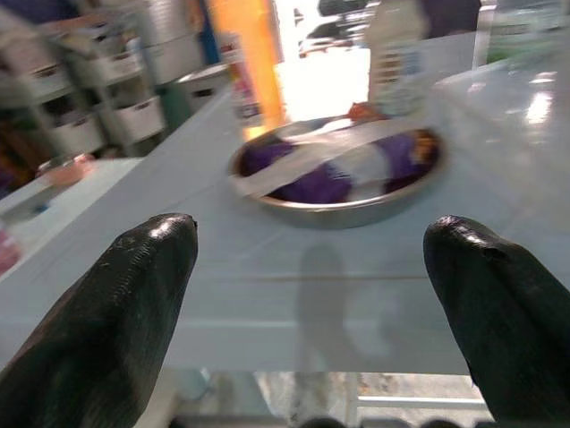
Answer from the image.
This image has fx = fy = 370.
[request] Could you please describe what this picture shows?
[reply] Two black gripper fingers frame a blurry view of a pale tabletop holding a round metal dish with purple and whitish items in it, with a bottle and shelving in the background.
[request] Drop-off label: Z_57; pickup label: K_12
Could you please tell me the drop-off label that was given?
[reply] The drop-off label is Z_57.
[request] Tell me how far it is between the point @ [335, 215] and the surface at [526, 54]. Give it in cm. Answer in JSON.
[reply] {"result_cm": 22.2}
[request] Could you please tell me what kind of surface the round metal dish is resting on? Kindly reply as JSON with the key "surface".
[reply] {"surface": "a smooth, pale blue-grey tabletop"}
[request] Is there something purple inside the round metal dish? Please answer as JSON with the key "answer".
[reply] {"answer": "yes"}
[request] What depth would a depth sensor at the camera report for the point @ [335, 215]? Give it in cm. Answer in JSON.
[reply] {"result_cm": 23.0}
